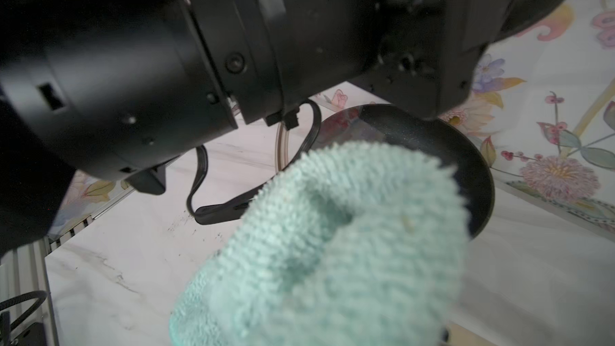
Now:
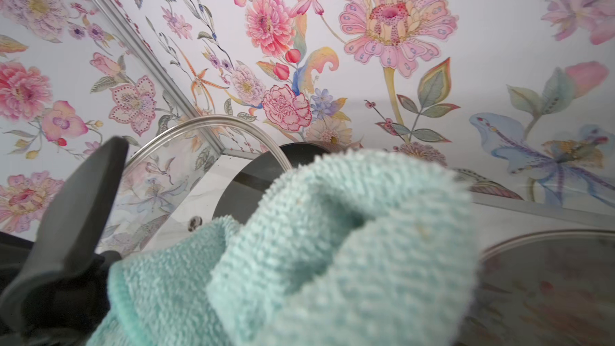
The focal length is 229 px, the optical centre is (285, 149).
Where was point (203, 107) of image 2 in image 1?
hidden
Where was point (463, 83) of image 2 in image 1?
out of view
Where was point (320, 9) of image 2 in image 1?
out of view
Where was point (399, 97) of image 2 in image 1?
[611, 104]
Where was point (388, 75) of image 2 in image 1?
out of view
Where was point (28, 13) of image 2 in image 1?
out of view
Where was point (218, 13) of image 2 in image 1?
out of view
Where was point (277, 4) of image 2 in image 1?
out of view
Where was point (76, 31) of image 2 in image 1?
out of view
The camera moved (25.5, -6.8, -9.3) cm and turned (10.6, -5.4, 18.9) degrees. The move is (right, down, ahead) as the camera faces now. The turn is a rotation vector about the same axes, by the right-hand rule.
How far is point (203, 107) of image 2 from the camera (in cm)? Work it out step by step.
Match in image 1: hidden, so can't triangulate
Depth by eye ≈ 77.8 cm
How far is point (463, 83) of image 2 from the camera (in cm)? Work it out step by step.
Match in image 1: out of view, so can't triangulate
Depth by eye ≈ 32.1 cm
